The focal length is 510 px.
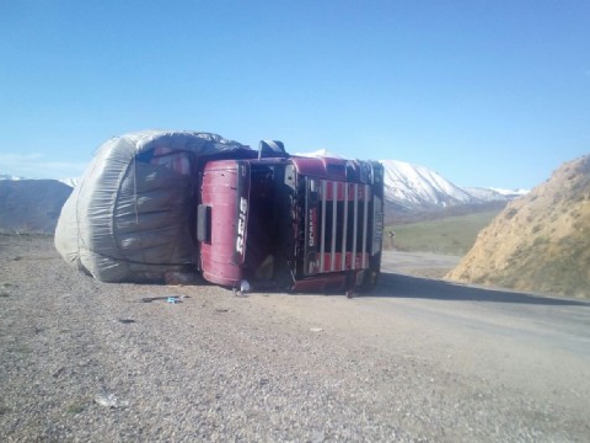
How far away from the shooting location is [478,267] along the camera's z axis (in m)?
20.0

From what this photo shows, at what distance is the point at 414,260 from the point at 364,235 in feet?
64.3

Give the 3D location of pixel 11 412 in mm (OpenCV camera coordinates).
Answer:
(-2145, 1448, 3958)

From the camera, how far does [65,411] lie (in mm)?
4013

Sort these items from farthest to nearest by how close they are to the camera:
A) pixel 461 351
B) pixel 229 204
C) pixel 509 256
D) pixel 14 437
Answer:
pixel 509 256
pixel 229 204
pixel 461 351
pixel 14 437

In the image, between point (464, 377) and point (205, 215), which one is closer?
point (464, 377)

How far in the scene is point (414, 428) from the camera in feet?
12.6

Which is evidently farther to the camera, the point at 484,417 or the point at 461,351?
the point at 461,351

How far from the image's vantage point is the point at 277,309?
8.95 meters

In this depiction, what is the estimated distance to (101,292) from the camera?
10.3 m

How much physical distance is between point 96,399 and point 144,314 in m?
3.87

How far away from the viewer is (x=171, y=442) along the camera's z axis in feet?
11.6

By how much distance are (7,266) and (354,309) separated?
9877 mm

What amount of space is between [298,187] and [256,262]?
80.1 inches

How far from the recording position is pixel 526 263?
17573mm

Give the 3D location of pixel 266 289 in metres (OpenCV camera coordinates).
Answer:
(-0.63, 1.50, 11.30)

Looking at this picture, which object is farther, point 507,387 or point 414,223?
point 414,223

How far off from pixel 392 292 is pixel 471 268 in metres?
9.15

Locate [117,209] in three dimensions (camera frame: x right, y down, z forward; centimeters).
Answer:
(-396, -26, 1160)

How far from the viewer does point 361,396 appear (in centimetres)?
448

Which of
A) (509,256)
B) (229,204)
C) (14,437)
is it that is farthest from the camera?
(509,256)

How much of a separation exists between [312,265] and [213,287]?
2551 mm

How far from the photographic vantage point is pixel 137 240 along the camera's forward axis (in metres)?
11.6
